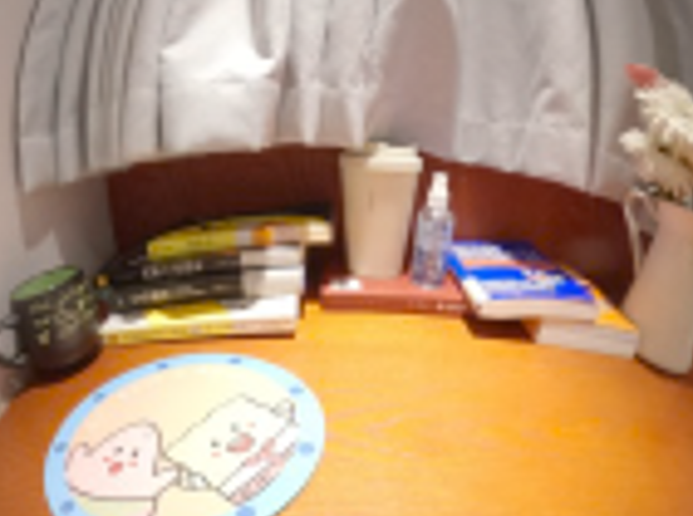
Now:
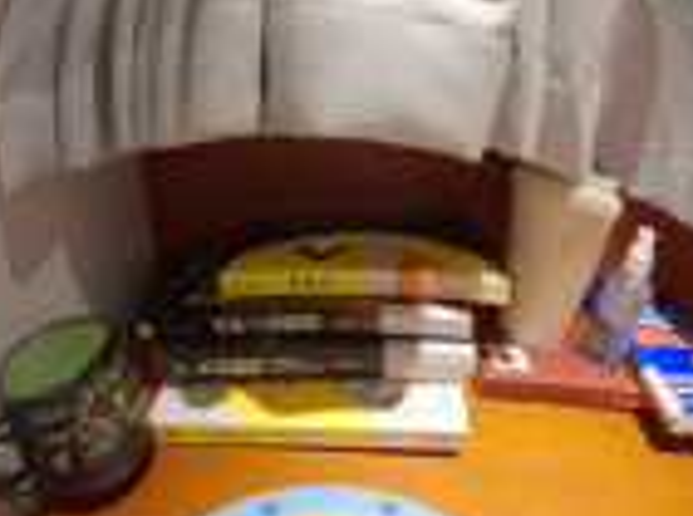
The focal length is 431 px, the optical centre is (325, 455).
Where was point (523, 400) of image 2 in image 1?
[356, 309]
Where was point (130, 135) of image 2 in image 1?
[95, 161]
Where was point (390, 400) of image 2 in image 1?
[247, 306]
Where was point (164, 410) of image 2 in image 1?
[110, 326]
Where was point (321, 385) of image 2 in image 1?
[207, 304]
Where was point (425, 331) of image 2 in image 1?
[269, 263]
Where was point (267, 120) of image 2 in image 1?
[161, 149]
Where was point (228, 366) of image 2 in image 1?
[149, 296]
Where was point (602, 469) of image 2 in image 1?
[411, 344]
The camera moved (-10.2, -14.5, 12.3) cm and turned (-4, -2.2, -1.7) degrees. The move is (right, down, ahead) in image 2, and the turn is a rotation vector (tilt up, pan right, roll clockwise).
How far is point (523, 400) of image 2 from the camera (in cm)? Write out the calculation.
In image 1: (356, 309)
Lens distortion: too large to triangulate
Depth ≈ 31.8 cm
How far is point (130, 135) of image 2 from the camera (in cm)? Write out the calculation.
In image 1: (95, 161)
Lens distortion: too large to triangulate
Depth ≈ 17.3 cm
